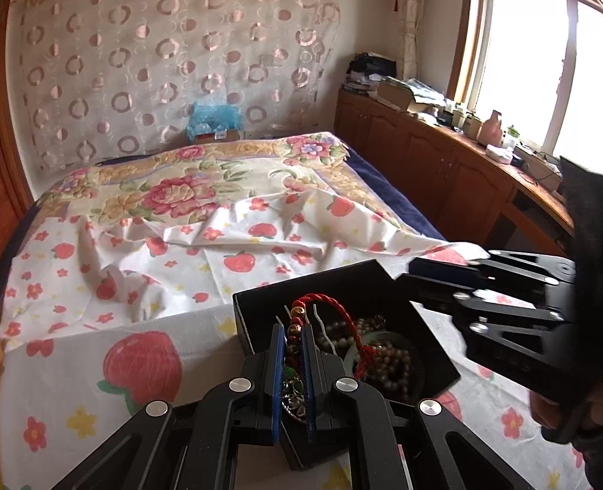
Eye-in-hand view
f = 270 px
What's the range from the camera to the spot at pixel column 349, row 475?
It's roughly 13.8 centimetres from the lens.
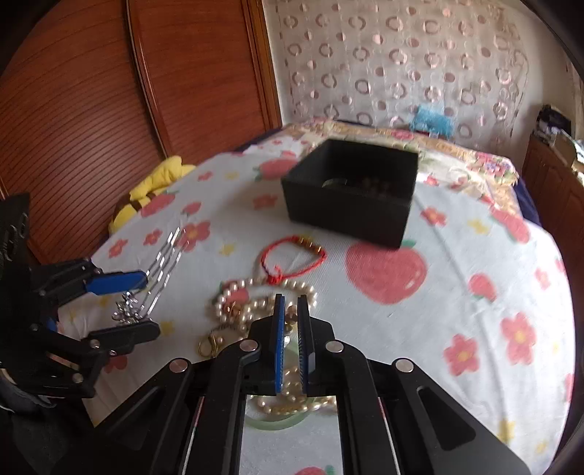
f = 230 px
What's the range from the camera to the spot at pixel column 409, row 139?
It's roughly 105.3 centimetres from the lens.
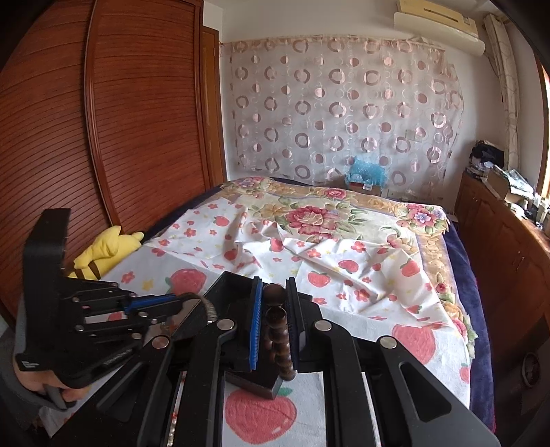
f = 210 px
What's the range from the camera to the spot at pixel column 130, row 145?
It's roughly 74.6 centimetres from the lens.
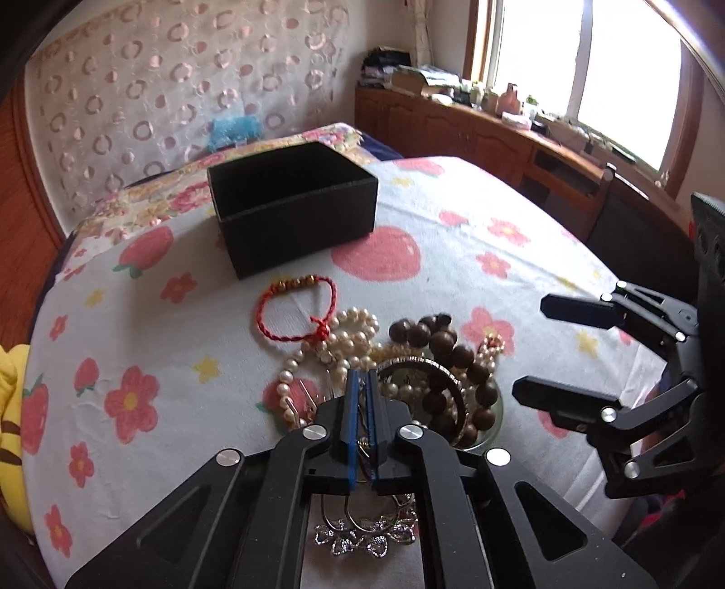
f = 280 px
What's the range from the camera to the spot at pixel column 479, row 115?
It's roughly 107.6 centimetres from the lens.
